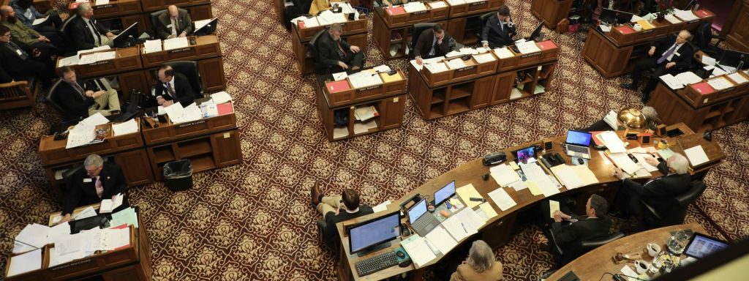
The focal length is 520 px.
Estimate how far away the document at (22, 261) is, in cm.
507.4
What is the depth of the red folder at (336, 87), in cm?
759.6
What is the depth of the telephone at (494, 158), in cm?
646.1
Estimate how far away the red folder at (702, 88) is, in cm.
814.1
